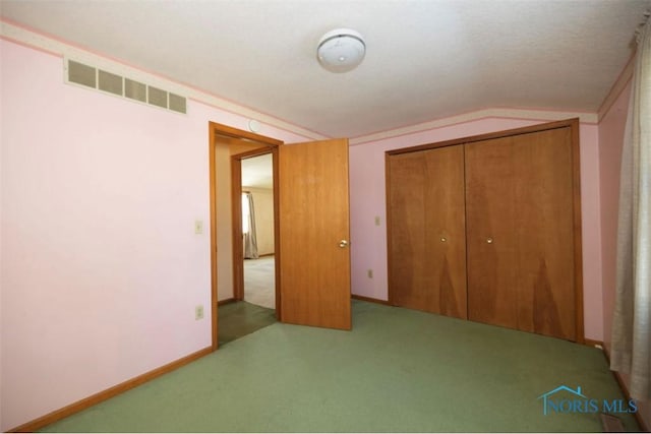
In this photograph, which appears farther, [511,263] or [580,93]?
[511,263]

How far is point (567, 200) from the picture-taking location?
2.45 meters

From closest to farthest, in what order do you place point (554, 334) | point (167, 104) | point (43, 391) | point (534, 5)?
1. point (534, 5)
2. point (43, 391)
3. point (167, 104)
4. point (554, 334)

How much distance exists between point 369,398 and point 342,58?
2116 mm

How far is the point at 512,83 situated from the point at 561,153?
0.90 meters

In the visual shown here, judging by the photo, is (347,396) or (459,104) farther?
(459,104)

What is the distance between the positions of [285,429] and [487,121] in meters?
3.17

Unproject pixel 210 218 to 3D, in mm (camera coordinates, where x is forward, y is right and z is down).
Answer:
(2348, -1005, 9)

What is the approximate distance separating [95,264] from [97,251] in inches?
3.3

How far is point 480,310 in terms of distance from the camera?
9.39 feet

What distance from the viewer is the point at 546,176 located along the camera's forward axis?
253 cm

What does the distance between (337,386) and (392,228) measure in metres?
2.05

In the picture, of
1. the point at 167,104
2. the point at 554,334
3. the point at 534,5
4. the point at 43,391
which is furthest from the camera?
the point at 554,334

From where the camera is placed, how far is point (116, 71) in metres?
1.80

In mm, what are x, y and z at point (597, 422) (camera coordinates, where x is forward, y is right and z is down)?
(1475, 1487, 1123)

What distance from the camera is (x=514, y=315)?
269 centimetres

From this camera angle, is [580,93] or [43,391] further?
[580,93]

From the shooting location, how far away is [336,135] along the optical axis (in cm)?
372

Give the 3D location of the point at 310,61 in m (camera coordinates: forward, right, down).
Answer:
(1.85, -0.10, -1.07)

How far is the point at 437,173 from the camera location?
10.2 feet

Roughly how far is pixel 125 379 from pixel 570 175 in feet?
12.8

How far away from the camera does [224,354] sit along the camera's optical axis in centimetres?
228

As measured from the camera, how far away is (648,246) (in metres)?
1.12
